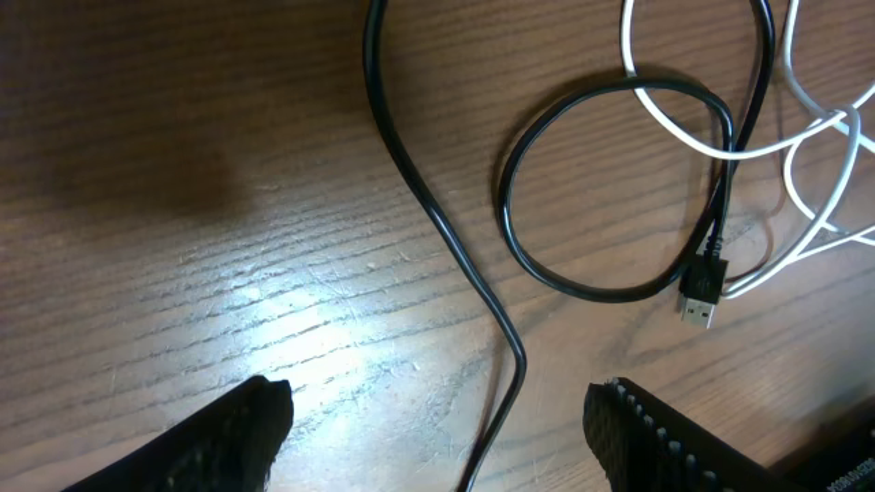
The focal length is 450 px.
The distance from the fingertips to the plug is 172mm.
